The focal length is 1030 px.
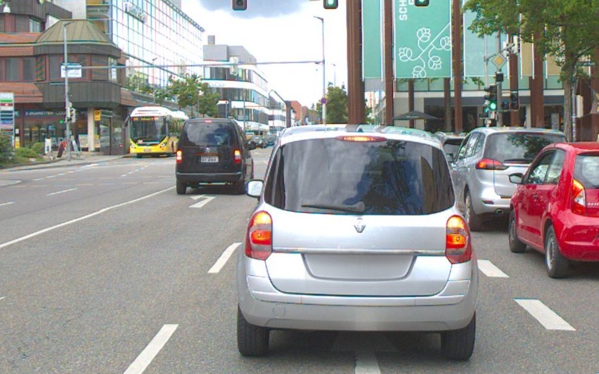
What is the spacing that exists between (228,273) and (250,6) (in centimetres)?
2426

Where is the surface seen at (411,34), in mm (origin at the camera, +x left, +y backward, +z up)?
(-7067, -64343, 9158)

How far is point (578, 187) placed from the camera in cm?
1106

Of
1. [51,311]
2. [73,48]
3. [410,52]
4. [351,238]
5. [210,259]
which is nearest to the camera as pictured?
[351,238]

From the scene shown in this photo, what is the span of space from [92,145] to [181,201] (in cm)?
5245

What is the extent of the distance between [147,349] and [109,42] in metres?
68.1

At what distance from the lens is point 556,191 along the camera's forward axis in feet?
37.5

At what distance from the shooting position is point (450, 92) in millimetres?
70507

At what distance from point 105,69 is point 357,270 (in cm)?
6022

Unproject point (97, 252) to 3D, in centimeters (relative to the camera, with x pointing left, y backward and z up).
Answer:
(251, -1305, -78)

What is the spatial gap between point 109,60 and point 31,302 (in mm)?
65970

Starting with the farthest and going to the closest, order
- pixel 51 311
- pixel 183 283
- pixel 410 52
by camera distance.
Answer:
pixel 410 52 > pixel 183 283 > pixel 51 311

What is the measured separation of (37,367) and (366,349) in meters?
2.18

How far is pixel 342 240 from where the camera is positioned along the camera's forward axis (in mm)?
6684

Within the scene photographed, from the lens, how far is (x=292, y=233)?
22.2ft

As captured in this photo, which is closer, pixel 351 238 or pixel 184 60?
pixel 351 238

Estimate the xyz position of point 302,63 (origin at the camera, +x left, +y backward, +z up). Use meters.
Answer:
(-0.22, -64.99, 7.45)

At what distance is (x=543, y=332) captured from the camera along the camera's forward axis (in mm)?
8085

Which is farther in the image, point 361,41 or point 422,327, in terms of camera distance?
point 361,41

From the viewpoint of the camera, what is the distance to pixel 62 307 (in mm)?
9103

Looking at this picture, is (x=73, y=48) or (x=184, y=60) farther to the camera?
(x=73, y=48)

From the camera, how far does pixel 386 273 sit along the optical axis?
6689 millimetres

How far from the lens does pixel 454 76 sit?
7357cm
